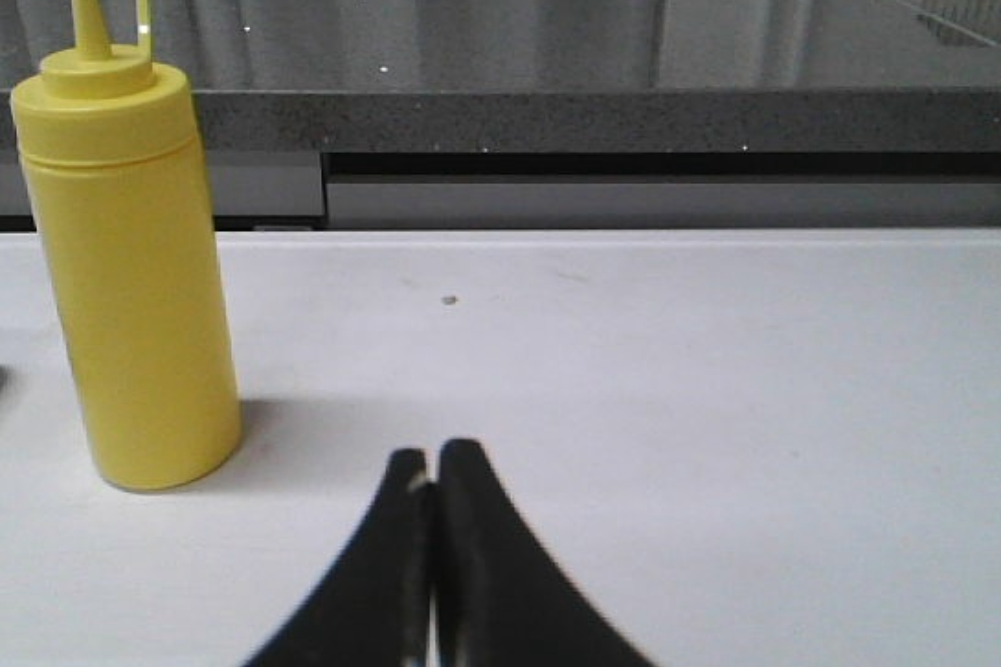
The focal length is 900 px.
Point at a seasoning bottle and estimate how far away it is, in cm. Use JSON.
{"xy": [131, 269], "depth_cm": 32.1}
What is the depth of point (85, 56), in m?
0.313
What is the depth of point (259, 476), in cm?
38.0
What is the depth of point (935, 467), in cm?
38.0
